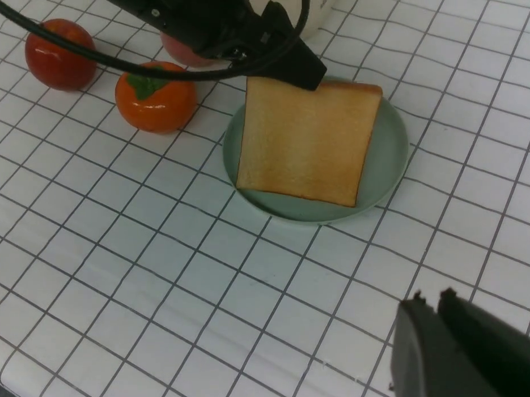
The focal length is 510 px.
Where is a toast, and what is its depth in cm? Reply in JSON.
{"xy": [309, 141], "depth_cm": 49.1}
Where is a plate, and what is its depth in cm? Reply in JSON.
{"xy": [389, 153], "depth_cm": 51.9}
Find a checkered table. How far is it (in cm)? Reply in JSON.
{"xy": [139, 226], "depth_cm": 52.9}
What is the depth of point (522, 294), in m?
0.437
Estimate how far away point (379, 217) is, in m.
0.493
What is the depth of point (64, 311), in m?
0.494
